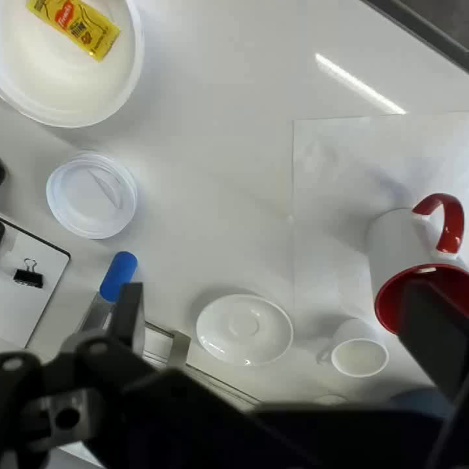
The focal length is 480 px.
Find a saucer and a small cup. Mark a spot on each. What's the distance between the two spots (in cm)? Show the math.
Saucer: at (245, 329), depth ≈ 61.7 cm
Small cup: at (358, 352), depth ≈ 57.9 cm
Gap in the image plane ≈ 13.3 cm
Depth gap = 61.7 - 57.9 = 3.8 cm
Distance = √(gap in the image plane² + depth gap²) = √(13.3² + 3.8²) = 13.8 cm
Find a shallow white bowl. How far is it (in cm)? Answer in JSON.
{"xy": [51, 78], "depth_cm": 46.4}
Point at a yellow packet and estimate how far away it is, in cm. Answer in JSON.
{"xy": [77, 27], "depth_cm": 44.0}
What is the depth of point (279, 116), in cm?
46.2
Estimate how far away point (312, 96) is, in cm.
44.7
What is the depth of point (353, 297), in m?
0.567
